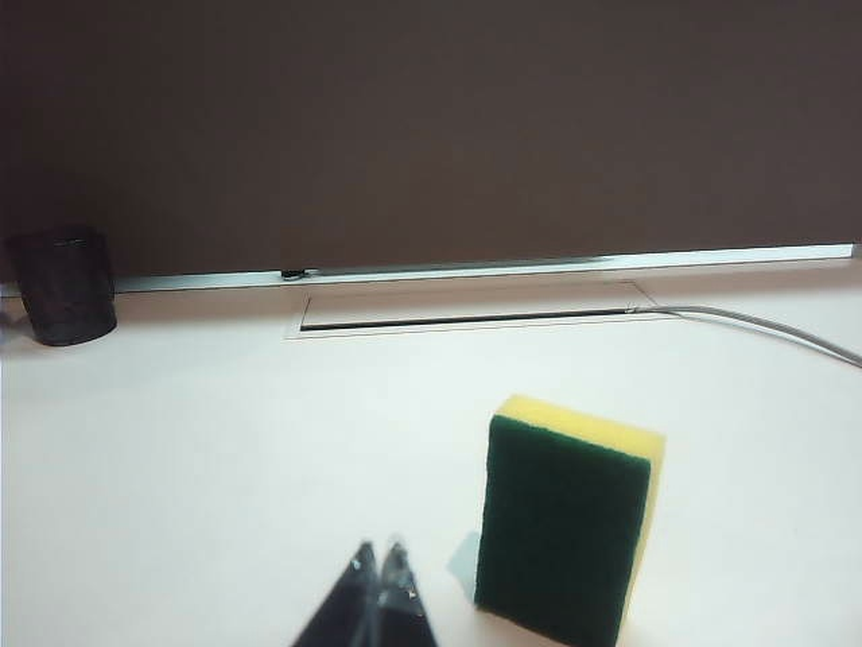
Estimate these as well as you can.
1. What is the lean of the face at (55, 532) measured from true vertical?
90 degrees
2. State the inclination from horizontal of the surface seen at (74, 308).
89 degrees
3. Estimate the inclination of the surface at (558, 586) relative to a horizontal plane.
84 degrees
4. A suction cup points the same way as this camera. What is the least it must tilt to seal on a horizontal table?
66 degrees
